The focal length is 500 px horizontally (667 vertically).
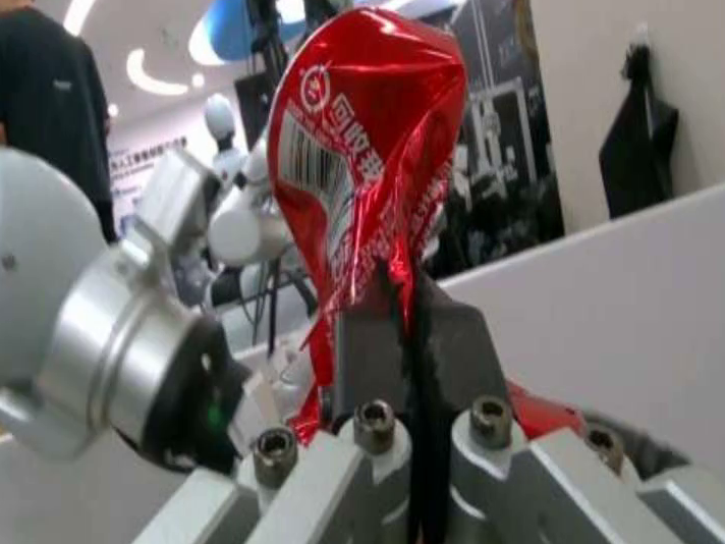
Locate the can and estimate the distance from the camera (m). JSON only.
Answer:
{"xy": [366, 164], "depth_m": 0.136}

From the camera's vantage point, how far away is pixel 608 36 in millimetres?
1344

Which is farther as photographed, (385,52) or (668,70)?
(668,70)

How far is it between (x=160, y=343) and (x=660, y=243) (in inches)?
23.46

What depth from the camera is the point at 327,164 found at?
0.463ft

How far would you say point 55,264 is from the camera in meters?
0.264

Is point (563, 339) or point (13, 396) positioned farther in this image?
point (563, 339)

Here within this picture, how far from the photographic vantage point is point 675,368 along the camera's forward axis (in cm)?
62.8

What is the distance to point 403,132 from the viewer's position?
134 mm

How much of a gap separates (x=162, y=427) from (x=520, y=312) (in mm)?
466

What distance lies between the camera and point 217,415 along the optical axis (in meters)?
0.263

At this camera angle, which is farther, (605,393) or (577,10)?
(577,10)

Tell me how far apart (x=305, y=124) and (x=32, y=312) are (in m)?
0.201

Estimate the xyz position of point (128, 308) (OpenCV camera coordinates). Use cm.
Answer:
(-12.5, 1.5, 26.3)

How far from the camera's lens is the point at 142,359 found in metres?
0.260

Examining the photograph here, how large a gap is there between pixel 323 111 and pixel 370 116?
0.013m

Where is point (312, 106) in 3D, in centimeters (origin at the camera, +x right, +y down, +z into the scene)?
(-1.4, -3.4, 13.8)

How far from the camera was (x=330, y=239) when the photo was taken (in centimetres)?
14.3
